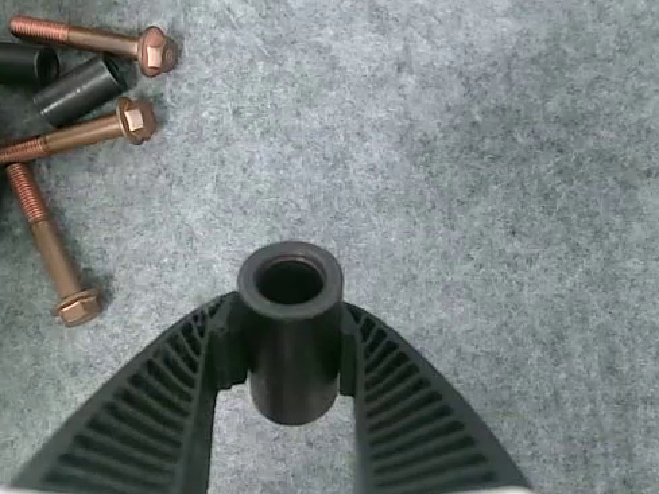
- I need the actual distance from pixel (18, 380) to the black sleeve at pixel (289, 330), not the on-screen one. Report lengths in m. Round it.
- 0.20m
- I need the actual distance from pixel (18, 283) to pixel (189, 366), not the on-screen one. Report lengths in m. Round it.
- 0.19m
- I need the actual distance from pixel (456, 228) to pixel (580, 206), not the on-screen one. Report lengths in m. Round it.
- 0.05m
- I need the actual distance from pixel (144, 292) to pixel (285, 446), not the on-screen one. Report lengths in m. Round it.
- 0.09m
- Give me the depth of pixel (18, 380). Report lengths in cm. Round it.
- 26cm
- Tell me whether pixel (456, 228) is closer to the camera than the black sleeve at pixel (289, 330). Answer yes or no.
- No
